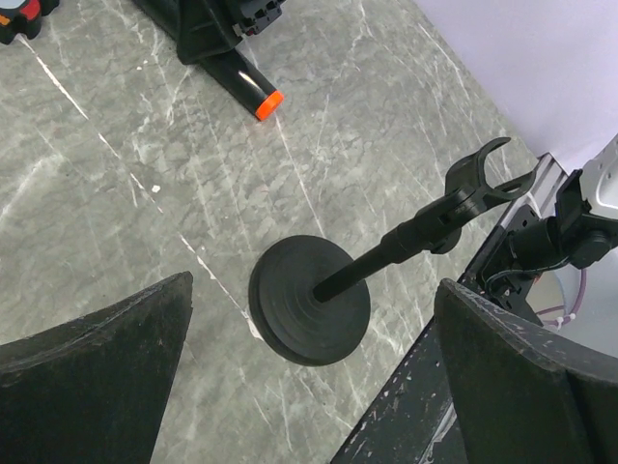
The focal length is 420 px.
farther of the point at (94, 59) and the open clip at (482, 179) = point at (94, 59)
